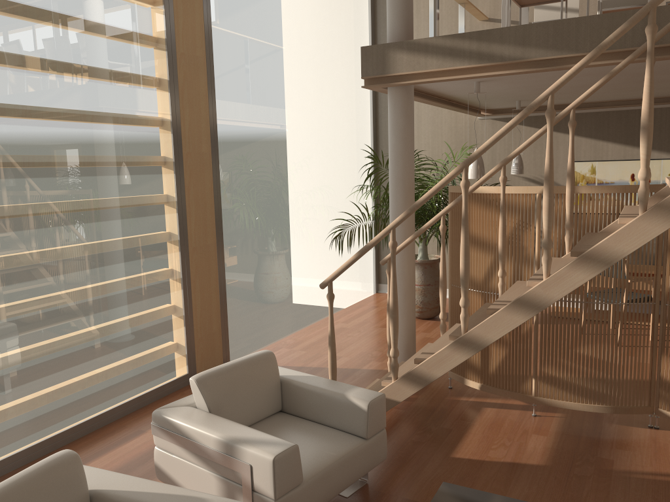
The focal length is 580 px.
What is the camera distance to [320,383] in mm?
3327

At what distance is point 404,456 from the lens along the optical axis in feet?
11.9

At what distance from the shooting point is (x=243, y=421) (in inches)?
125

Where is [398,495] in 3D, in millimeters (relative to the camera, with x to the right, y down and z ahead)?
(349, 1351, 3208)

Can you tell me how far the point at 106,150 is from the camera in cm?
411

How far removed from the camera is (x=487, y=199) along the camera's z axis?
13.7 feet

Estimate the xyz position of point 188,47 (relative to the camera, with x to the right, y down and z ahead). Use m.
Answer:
(-1.21, -1.68, 4.78)

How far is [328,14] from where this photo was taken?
684 centimetres

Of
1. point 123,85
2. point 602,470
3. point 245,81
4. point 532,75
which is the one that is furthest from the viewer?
point 245,81

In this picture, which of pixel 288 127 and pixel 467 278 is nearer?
pixel 467 278

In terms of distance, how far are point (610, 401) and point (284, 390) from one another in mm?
2235

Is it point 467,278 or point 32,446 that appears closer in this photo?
point 467,278

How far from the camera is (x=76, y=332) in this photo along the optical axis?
3954mm

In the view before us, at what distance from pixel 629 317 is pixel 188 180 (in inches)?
137

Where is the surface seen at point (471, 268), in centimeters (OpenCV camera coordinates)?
(102, 13, 436)

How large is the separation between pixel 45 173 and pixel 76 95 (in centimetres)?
58

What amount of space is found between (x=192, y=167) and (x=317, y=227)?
2224 millimetres

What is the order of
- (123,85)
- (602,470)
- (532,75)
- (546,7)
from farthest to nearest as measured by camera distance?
1. (546,7)
2. (532,75)
3. (123,85)
4. (602,470)

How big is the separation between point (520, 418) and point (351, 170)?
13.8ft

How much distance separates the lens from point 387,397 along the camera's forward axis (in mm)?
3450

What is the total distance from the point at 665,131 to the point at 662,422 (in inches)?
151

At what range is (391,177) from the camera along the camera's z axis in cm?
454
